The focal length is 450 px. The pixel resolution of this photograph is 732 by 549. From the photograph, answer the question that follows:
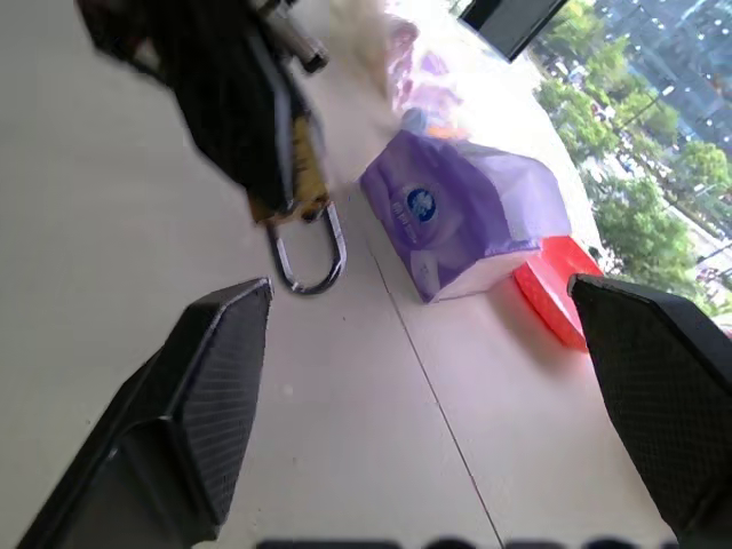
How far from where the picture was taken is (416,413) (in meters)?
0.270

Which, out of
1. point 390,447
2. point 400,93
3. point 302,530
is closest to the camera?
point 302,530

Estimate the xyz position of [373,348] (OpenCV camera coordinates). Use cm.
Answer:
(0.8, 4.7, 28.4)

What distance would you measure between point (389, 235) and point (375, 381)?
0.126m

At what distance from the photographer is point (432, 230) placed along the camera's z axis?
1.025 ft

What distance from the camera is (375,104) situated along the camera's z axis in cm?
49.3

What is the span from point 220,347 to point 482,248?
0.790ft

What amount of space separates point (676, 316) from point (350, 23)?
20.71 inches

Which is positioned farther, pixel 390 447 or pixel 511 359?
pixel 511 359

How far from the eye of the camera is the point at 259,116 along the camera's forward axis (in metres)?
0.120

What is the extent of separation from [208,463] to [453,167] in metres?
0.275

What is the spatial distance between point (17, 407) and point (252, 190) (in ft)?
0.407

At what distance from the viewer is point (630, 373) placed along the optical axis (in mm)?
79

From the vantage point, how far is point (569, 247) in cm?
45.3

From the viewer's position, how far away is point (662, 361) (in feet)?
0.231

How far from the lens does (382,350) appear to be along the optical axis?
0.288m

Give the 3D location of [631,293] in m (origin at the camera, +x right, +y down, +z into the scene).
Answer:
(0.048, 0.003, 0.080)

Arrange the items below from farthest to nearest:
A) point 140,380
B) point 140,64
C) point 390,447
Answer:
point 390,447
point 140,64
point 140,380

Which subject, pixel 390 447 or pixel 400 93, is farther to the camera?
pixel 400 93

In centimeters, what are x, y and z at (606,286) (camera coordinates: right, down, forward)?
(4.8, 0.2, 8.7)

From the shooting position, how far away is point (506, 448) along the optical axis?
29.1 centimetres

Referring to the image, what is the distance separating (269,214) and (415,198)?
20.5cm

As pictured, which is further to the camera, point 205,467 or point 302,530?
point 302,530
